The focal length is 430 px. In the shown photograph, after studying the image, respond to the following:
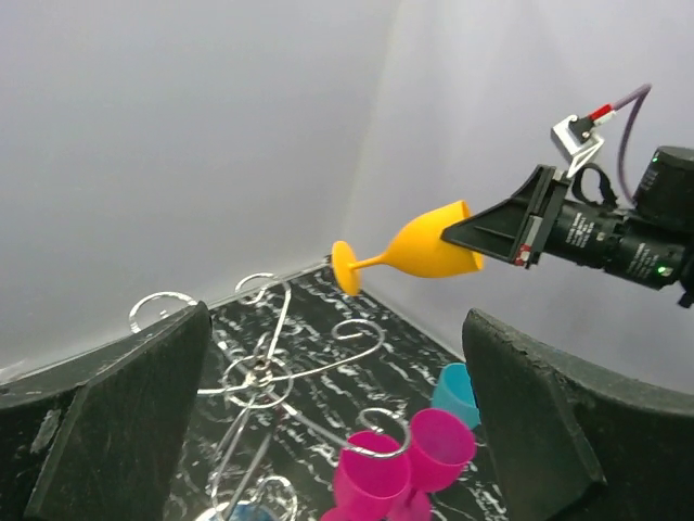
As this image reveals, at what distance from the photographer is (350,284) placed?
0.54m

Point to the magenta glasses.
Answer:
(374,478)

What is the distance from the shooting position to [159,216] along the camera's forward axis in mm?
745

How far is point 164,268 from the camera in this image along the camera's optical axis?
31.63 inches

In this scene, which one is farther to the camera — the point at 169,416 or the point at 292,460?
the point at 292,460

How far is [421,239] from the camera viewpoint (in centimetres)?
47.7

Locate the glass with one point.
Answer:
(418,248)

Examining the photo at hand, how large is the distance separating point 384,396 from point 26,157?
0.67 m

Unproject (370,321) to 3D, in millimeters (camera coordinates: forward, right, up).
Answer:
(964, 70, -132)

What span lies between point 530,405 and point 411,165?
0.89 metres

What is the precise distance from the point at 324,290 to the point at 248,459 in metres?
0.48

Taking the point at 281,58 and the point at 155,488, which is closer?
the point at 155,488

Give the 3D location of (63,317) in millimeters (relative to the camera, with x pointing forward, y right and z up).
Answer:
(702, -460, -90)

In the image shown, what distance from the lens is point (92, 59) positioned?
560mm

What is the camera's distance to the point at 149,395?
0.10 m

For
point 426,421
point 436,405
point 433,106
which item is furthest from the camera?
point 433,106

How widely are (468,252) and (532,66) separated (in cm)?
44.8

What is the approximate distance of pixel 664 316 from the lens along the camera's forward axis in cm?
68.1

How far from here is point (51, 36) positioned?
517mm
